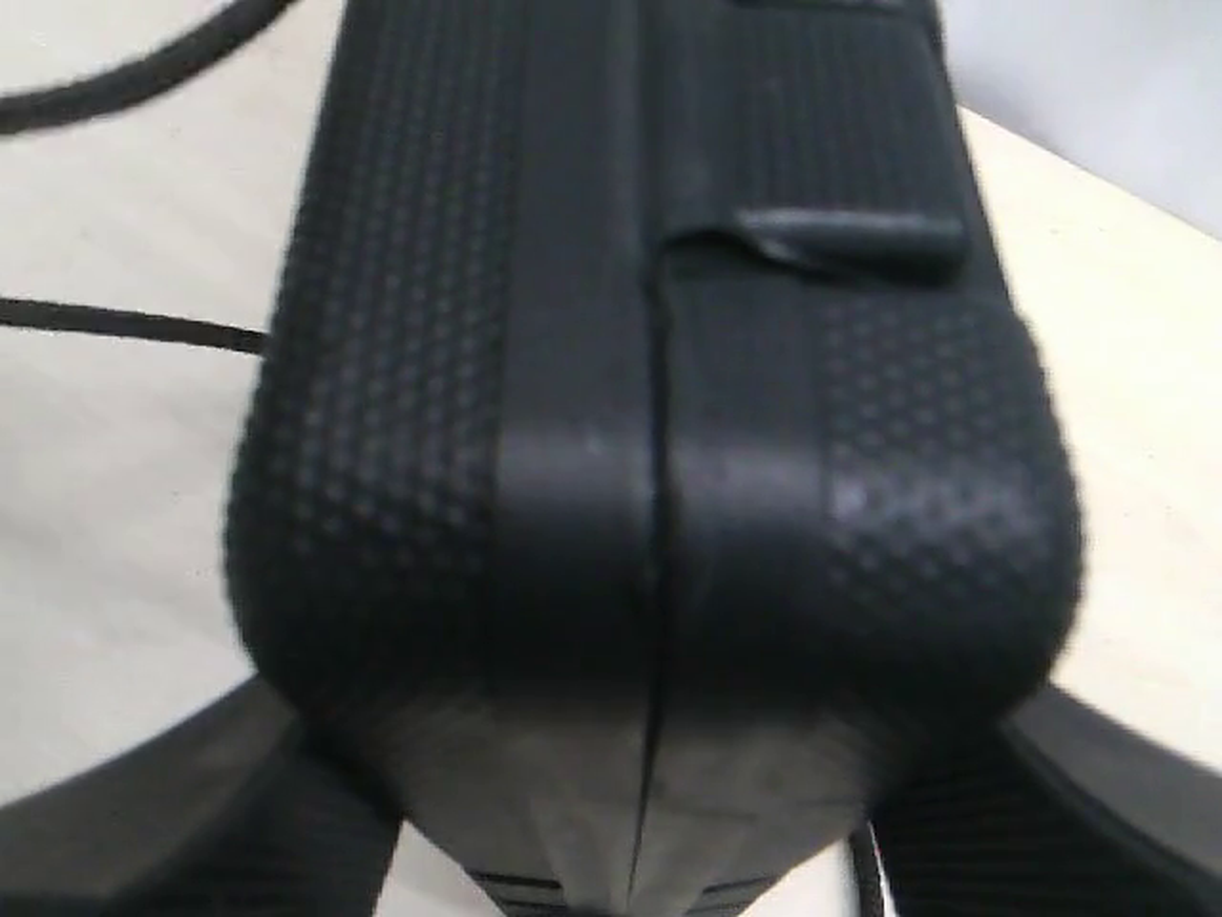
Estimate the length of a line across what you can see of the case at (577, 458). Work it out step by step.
Physical span ≈ 5.2 cm
Edges: (237, 458), (1068, 458)
Span in the image = 1068 − 237 = 831 px
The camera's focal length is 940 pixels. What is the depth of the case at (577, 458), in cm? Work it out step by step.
Distance = focal length × physical span ÷ span in the image = 940 × 5.2 ÷ 831 = 5.9 cm
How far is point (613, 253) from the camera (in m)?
0.06
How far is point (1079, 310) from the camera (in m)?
0.42
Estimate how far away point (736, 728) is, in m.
0.06
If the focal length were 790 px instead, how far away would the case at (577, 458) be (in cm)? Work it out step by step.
Distance = focal length × physical span ÷ span in the image = 790 × 5.2 ÷ 831 = 4.9 cm
